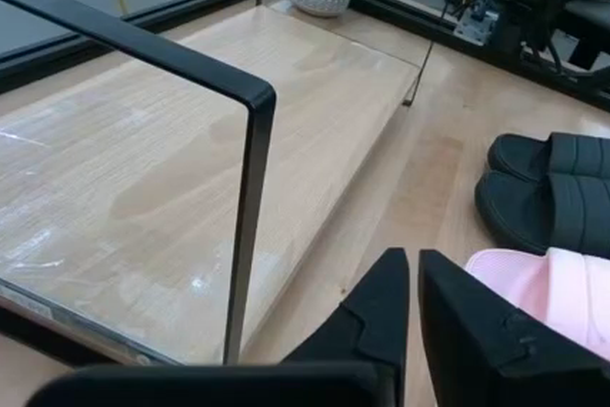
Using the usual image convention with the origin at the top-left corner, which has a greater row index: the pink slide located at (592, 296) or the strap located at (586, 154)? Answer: the pink slide
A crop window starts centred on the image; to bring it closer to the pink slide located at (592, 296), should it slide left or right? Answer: right
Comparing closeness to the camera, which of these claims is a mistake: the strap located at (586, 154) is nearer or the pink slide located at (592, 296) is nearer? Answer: the strap is nearer
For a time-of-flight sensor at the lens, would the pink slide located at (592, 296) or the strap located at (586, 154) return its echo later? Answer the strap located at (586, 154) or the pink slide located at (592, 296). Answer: the strap
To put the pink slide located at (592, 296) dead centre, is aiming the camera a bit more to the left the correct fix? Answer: no
